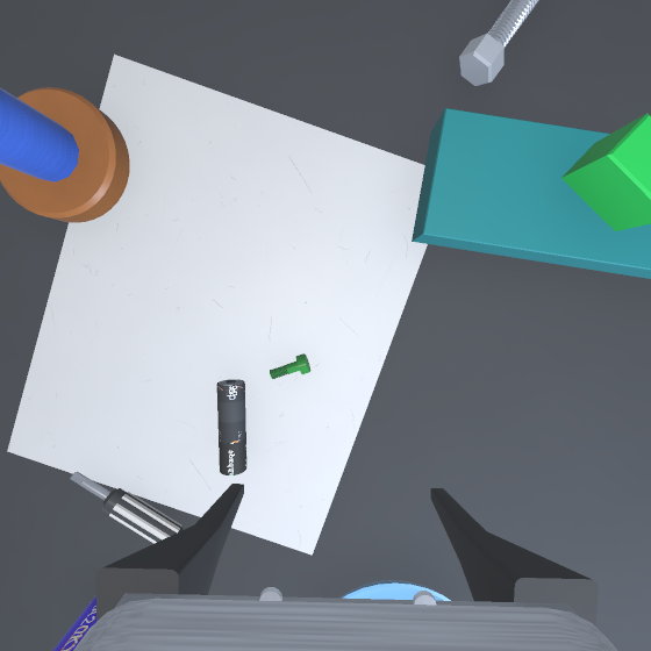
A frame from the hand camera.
If you measured from the camera, would the block near (617, 176) or the spot at (123, 277) be closer?
The block near (617, 176)
What's the distance from my viewpoint to the bolt near (292, 367)? Answer in centimeters. No need to be exact.
27 centimeters
Quick one: depth of the screwdriver near (131, 510)? Answer in centimeters. No need to be exact.
27 centimeters
What's the depth to the battery near (231, 427)? Answer in centimeters. No need to be exact.
26 centimeters
How far away from the viewer does the box near (519, 195) sit? Answer in centimeters. No need to be exact.
23 centimeters
How far does the camera sit from the spot at (639, 120)? Answer in centimeters. No need to be exact.
19 centimeters
What's the depth to the spot at (493, 184)? Answer in centimeters. No need to be exact.
23 centimeters
